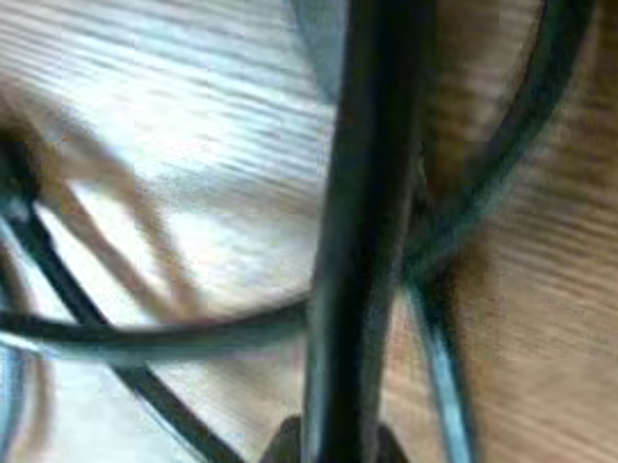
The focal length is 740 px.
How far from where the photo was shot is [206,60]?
118mm

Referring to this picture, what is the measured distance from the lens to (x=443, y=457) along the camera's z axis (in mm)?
124

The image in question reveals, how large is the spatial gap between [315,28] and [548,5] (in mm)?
30

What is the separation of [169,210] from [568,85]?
7.9cm

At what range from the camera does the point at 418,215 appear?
0.101 meters

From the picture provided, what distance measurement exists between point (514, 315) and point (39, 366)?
0.457ft

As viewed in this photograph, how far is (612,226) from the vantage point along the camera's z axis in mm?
89

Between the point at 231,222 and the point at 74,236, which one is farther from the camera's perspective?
the point at 74,236

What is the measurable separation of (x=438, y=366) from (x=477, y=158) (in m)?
0.035

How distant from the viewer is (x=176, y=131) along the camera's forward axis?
0.129m

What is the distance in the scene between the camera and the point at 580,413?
0.104 metres

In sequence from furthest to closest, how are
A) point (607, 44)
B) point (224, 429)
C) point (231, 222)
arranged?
point (224, 429)
point (231, 222)
point (607, 44)

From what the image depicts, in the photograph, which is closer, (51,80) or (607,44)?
(607,44)

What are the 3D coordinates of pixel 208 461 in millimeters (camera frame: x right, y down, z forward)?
(-21, 49, 163)

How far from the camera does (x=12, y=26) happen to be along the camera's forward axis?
0.144 m

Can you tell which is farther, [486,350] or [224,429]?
[224,429]

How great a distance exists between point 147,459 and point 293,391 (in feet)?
0.206

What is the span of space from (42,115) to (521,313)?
0.336 feet

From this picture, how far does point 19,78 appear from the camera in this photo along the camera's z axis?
0.151 m

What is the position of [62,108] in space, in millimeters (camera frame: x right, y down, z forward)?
(-48, -24, 146)

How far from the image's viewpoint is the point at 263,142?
118mm

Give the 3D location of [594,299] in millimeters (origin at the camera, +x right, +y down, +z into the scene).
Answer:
(37, 9, 95)

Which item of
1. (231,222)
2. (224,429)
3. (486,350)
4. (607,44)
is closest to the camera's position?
(607,44)
